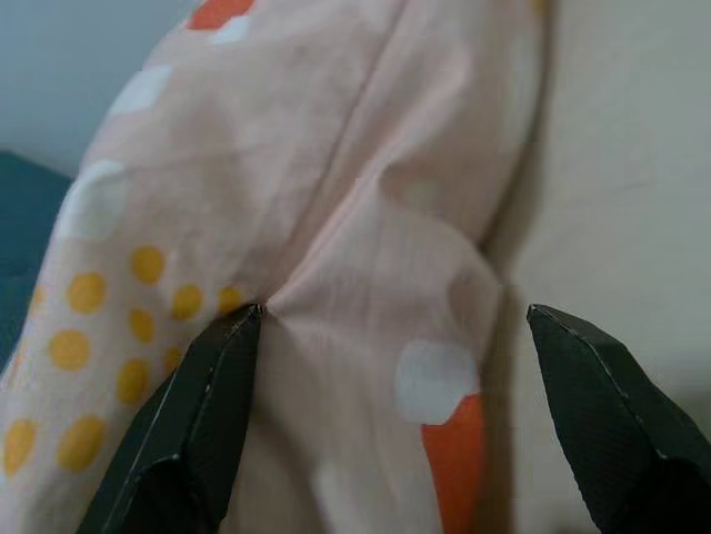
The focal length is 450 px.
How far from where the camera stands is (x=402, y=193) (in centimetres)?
12.3

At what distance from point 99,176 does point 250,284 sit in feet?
0.13

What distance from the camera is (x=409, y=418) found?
0.11 meters

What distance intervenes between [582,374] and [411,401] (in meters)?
0.04

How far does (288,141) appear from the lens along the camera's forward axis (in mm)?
114

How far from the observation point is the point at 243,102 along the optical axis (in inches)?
4.58

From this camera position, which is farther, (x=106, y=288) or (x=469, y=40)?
(x=469, y=40)

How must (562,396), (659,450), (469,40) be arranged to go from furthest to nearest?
(469,40) > (562,396) > (659,450)

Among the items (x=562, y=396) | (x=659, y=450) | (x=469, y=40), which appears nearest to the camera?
(x=659, y=450)

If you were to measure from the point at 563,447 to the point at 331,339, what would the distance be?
56 millimetres

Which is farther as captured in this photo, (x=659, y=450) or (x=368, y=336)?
(x=368, y=336)

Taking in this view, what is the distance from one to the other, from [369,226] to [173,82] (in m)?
0.06

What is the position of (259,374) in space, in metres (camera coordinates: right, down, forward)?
(-0.022, 0.026, 0.105)

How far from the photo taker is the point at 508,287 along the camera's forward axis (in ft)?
0.44

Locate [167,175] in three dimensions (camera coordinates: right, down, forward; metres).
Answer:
(-0.043, -0.020, 0.102)

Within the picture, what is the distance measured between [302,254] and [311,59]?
0.180 ft

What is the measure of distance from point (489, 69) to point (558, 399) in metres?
0.10

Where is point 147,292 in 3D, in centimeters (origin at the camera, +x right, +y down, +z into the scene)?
(-4.4, 0.7, 9.4)

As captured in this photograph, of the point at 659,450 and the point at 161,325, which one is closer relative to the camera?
the point at 659,450

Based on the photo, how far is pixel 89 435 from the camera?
7.9 cm

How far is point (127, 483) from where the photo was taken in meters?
0.06

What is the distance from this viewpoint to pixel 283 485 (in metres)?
0.10

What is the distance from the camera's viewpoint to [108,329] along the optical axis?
0.284ft
